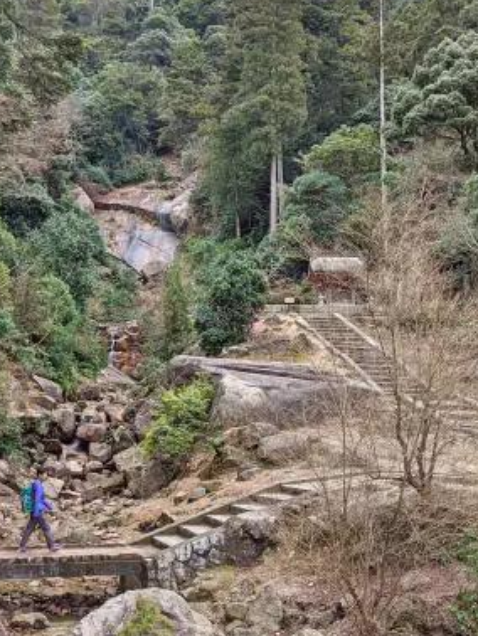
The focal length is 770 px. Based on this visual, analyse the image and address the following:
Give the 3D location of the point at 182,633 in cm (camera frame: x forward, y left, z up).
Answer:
(883, 66, -365)

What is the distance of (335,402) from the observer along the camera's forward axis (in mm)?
10159

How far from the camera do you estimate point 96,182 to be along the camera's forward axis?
142 feet

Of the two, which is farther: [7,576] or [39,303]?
[39,303]

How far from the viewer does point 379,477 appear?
913 centimetres

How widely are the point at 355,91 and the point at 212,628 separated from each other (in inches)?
1261

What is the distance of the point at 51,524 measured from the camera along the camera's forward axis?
14860 mm

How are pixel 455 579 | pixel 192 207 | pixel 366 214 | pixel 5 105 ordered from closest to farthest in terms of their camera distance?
pixel 455 579 < pixel 366 214 < pixel 5 105 < pixel 192 207

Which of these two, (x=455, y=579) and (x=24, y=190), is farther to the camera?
(x=24, y=190)

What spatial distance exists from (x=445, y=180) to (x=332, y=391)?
13.0m

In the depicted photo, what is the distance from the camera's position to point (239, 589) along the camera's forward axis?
418 inches

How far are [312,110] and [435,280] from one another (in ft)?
95.8

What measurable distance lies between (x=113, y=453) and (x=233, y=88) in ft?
65.9

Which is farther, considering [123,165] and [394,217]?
[123,165]

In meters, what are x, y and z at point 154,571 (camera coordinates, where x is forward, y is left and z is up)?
(11.60, 1.30, -3.86)

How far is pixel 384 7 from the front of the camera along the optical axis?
3739 centimetres

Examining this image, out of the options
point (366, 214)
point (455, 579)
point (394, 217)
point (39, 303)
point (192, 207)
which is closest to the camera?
point (455, 579)

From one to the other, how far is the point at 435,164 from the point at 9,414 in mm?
14082

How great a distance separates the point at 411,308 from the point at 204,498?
6052mm

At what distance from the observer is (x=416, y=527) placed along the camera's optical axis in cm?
877

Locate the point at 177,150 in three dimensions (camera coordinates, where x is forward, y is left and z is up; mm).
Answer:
(45830, 3716, 10045)

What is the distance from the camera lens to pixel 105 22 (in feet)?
180

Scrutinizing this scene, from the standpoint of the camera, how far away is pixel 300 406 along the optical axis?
15506 mm
